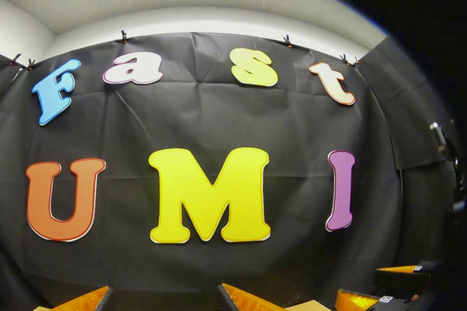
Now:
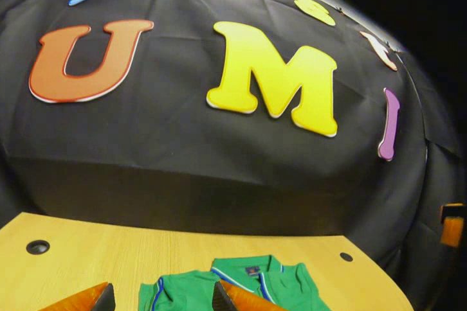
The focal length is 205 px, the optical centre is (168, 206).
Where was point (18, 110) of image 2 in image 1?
[24, 241]
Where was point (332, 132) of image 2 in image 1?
[265, 235]
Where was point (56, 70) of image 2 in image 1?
[44, 211]
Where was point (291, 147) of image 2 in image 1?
[225, 260]
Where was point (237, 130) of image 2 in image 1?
[178, 256]
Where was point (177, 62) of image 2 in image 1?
[126, 207]
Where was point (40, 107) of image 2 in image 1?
[40, 241]
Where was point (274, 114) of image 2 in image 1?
[205, 239]
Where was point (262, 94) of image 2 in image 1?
[193, 223]
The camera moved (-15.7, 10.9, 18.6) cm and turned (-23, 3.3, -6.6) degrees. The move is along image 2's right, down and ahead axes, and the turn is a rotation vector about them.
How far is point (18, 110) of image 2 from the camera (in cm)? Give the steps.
Match in image 1: (24, 241)
Lens distortion: too large to triangulate
Depth by eye: about 35.1 cm
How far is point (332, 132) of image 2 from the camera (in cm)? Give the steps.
Match in image 1: (265, 235)
Lens distortion: too large to triangulate
Depth by eye: about 35.7 cm
